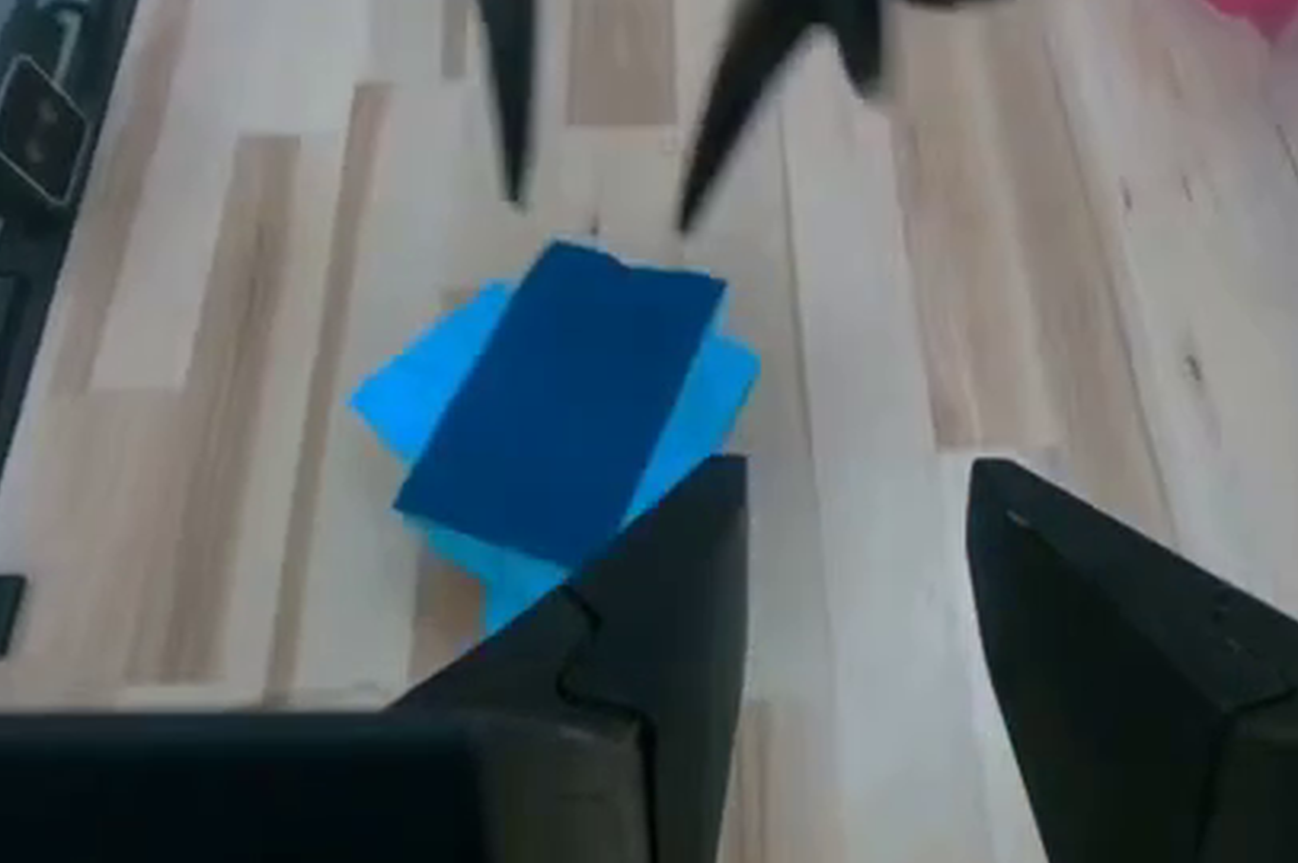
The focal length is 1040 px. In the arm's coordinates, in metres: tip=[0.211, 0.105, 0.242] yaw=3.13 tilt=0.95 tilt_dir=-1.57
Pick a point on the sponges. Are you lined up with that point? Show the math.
Sponges: pixel (564, 397)
Going straight down, the gripper lands at: (801, 830)
Error right in the picture: about -0.072 m
Error up in the picture: about 0.112 m
Picture right, in the arm's axes = (cos(yaw), sin(yaw)) = (cos(3.13), sin(3.13)) = (-1.000, 0.012)
Picture up, in the arm's axes = (-sin(yaw), cos(yaw)) = (-0.012, -1.000)
Move = error right * picture right + error up * picture up = -0.072 * (-1.000, 0.012) + 0.112 * (-0.012, -1.000) = (0.071, -0.113) m
Target = tip + move = (0.211, 0.105) + (0.071, -0.113) = (0.282, -0.008) m
Length of the move = sqrt(0.071^2 + (-0.113)^2) = 0.133 m
Lined up (within 0.02 m)? 0.133 >= 0.02, so no
